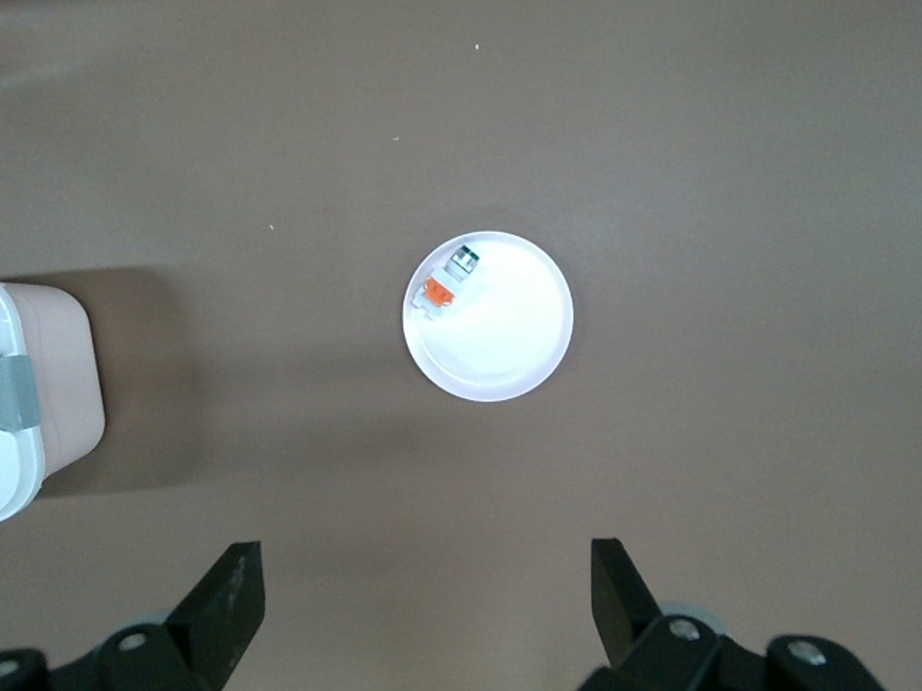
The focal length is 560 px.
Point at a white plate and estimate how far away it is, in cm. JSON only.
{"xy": [500, 339], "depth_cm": 62.1}
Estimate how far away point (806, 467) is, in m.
0.632
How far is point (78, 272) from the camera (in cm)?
62.1
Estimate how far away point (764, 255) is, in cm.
60.7
